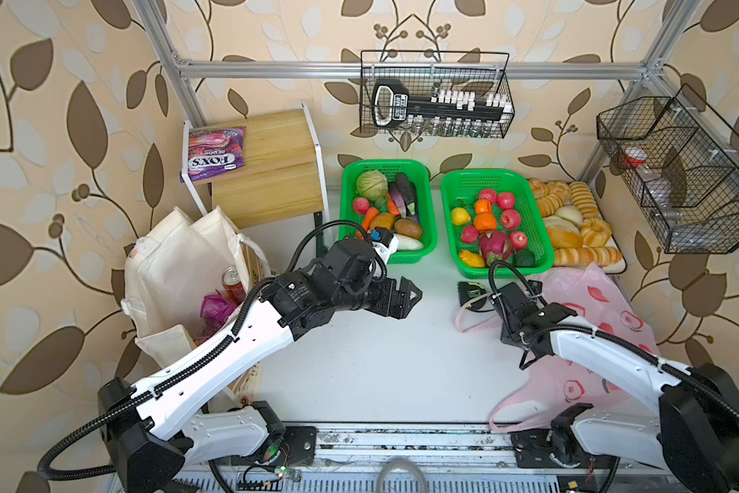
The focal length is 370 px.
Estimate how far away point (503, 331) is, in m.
0.80
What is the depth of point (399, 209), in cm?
110.6
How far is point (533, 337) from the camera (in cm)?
61.7
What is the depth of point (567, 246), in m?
1.04
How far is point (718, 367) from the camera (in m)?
0.44
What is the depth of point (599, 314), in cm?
90.5
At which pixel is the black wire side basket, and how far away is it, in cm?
(702, 190), 73.8 cm
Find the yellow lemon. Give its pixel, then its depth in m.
(460, 216), 1.091 m
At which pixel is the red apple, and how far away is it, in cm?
(511, 220), 106.8 cm
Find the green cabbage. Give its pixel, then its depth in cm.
(372, 183), 111.7 cm
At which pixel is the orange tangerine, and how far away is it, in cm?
(485, 221), 106.2 cm
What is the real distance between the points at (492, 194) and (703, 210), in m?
0.50
